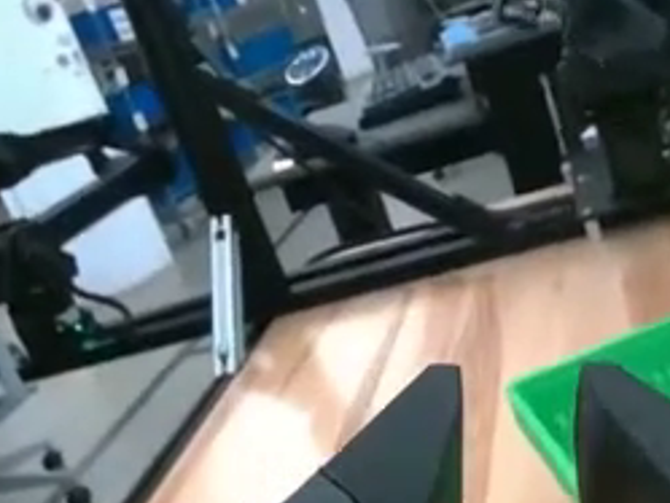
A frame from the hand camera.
From the camera's point of view, which is nearer: the point at column 240, row 20 or the point at column 195, row 135? Answer: the point at column 195, row 135
Please identify which of the point at column 335, row 380 and the point at column 221, row 221 is nearest the camera. Answer: the point at column 335, row 380
Between the point at column 221, row 221 and the point at column 461, row 57, how far is it, in cm? Round it. Answer: ~51 centimetres
Give the depth of the point at column 79, row 307 relative to the camera. Measure in cm. Round it. Answer: ~97 centimetres
Is the point at column 461, row 57 more distant from the camera than 230 centimetres? Answer: nope
Give the depth of the point at column 558, row 294 relative to the camera. Measure in cm. Round it. Answer: ~66 centimetres
Distance from the point at column 79, row 307 to the point at column 240, row 20, in cm? Round it. Answer: ~365 centimetres
